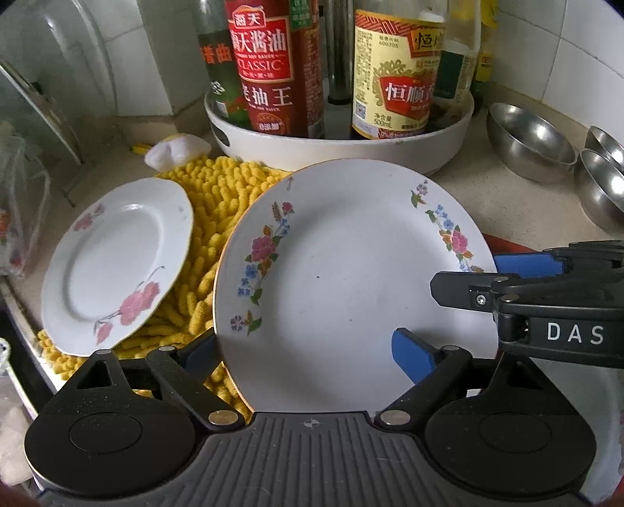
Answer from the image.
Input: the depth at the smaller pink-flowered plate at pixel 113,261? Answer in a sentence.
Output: Along the camera's viewing axis, the smaller pink-flowered plate at pixel 113,261 is 207 millimeters out.
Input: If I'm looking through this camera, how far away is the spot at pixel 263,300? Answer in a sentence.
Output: The spot at pixel 263,300 is at a depth of 144 millimeters.
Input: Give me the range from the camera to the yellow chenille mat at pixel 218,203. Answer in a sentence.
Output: The distance from the camera to the yellow chenille mat at pixel 218,203 is 232 millimeters.
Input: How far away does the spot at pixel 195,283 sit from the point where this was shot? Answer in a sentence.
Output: The spot at pixel 195,283 is at a depth of 188 millimeters.
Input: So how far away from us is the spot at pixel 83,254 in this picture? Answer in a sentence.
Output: The camera sees the spot at pixel 83,254 at a depth of 216 millimeters.
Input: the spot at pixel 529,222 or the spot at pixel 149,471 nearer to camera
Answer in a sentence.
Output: Comparing how far the spot at pixel 529,222 and the spot at pixel 149,471 are from the camera, the nearer is the spot at pixel 149,471.
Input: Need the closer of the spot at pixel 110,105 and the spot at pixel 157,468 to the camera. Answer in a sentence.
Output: Out of the spot at pixel 110,105 and the spot at pixel 157,468, closest to the camera is the spot at pixel 157,468.
